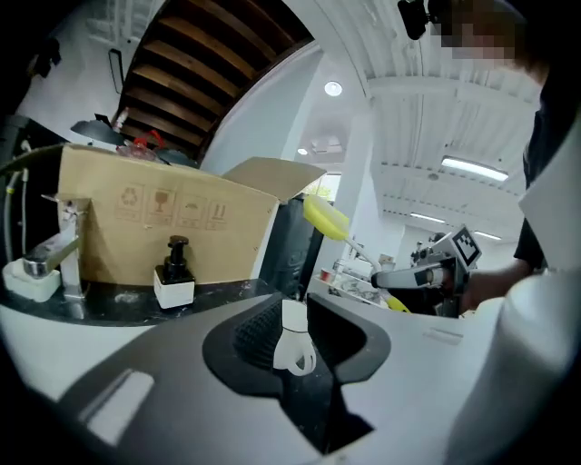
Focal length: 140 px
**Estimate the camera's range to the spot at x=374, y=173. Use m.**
roughly 2.725 metres

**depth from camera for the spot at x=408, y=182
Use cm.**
roughly 269.4 centimetres

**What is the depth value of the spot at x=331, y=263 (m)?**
roughly 1.266 metres

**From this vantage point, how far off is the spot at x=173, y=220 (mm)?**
roughly 220 millimetres

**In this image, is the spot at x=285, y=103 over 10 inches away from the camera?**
yes

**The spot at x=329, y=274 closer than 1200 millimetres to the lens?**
yes

